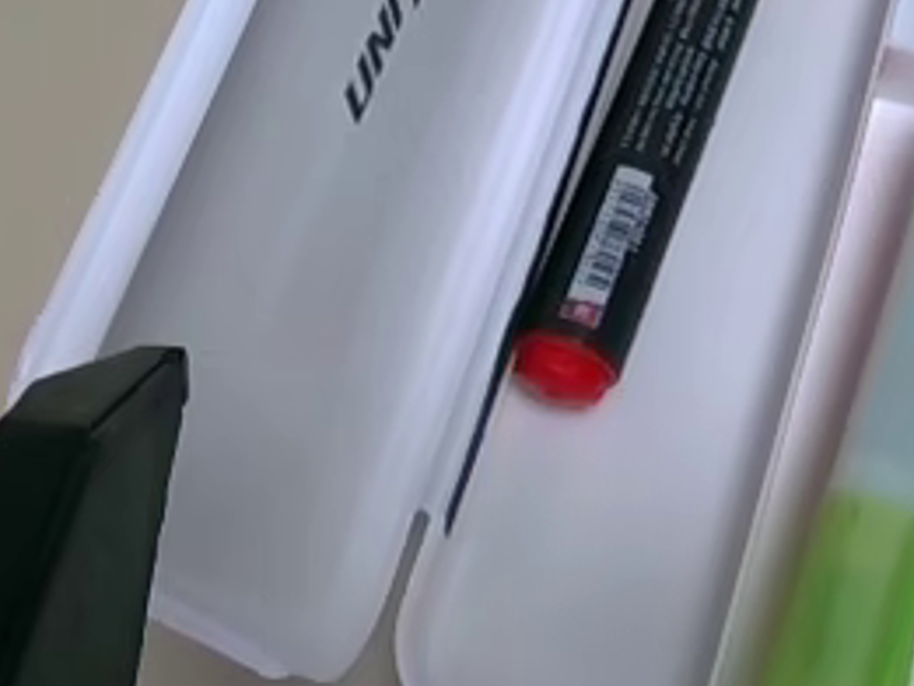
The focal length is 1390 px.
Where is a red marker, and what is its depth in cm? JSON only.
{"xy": [660, 110], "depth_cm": 23.6}
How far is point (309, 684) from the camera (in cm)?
21.8
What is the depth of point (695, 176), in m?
0.243
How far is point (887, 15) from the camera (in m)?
0.246
